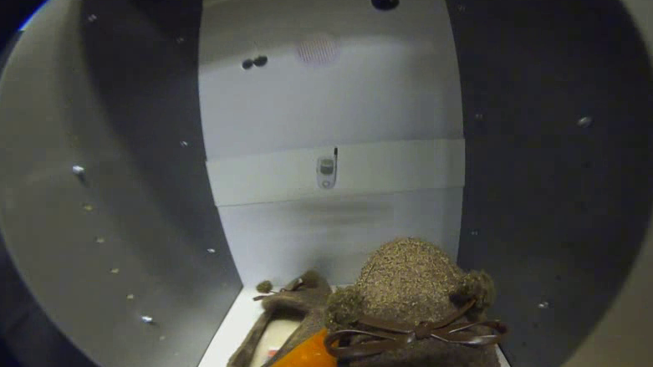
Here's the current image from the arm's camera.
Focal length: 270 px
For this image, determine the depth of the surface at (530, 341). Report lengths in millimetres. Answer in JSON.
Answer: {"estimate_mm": 151}
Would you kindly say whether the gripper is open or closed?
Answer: I can't tell, because the gripper's jaws aren't clearly visible in the photo.
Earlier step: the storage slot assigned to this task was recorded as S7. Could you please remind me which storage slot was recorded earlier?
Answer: The recorded storage slot was S7.
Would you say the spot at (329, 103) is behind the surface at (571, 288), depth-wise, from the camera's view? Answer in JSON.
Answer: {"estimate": true}
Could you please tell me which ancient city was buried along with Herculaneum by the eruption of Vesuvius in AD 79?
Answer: Pompeii
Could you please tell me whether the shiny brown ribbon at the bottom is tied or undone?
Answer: The ribbon is tied in a bow.
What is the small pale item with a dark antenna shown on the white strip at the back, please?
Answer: It looks like an old-style mobile phone, or a picture of one.
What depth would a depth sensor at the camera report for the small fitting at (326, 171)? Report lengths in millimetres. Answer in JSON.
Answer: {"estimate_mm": 346}
